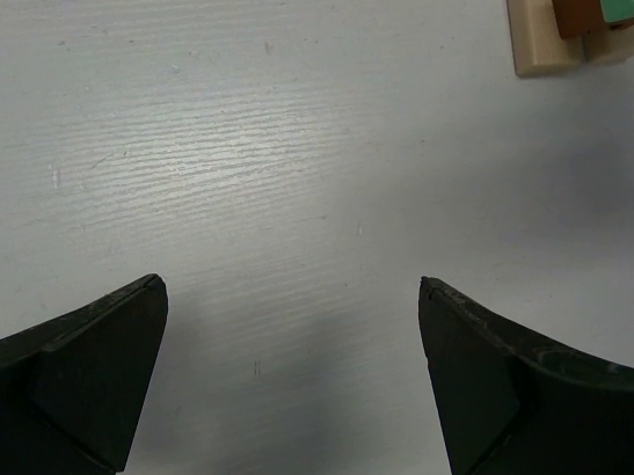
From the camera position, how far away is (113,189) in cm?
19.8

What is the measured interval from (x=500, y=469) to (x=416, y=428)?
15.4 cm

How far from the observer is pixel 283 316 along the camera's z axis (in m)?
0.215

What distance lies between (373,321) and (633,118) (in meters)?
0.196

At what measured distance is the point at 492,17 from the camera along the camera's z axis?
24.5 cm

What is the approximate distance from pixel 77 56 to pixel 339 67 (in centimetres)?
12.0

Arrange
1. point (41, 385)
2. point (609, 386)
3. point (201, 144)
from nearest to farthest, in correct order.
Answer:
point (609, 386), point (41, 385), point (201, 144)

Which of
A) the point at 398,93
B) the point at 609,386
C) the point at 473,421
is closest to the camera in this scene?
the point at 609,386

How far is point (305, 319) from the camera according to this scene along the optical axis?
0.715 feet

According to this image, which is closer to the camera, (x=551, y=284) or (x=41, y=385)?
(x=41, y=385)

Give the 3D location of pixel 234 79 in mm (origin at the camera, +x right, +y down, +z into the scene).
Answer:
(-39, -74, 212)

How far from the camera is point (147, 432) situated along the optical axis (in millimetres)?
200

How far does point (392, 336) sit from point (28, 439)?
0.577ft

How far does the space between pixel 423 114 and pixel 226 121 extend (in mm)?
100

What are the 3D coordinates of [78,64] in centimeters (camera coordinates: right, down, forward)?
(-10.5, -7.6, 19.5)

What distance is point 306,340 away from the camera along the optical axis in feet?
0.715

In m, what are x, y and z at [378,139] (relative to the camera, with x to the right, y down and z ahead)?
(0.031, -0.049, 0.228)

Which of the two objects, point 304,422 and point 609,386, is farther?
point 304,422

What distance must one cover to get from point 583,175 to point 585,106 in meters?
0.040

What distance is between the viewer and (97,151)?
0.197 meters

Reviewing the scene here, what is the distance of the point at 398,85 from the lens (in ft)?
0.759

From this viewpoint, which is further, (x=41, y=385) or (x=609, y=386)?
(x=41, y=385)

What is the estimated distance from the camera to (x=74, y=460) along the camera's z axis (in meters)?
0.091
